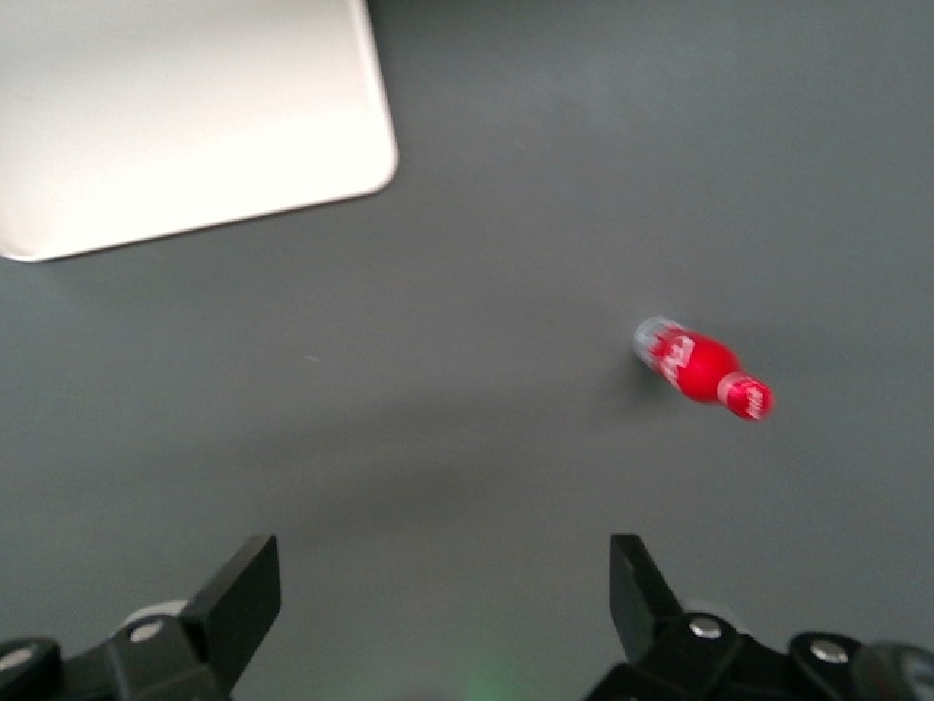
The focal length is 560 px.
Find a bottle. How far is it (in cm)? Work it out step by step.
Pixel: (689, 358)
Opposite edges: (690, 398), (716, 341)
Span in pixels = √((716 − 690)² + (398 − 341)²) = 63 px
Physical span ≈ 5.1 cm
Distance = focal length × physical span / span in pixels = 560 × 5.1 / 63 = 45.3 cm
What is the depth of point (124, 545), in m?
0.582
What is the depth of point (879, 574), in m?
0.623
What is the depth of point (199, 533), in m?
0.582
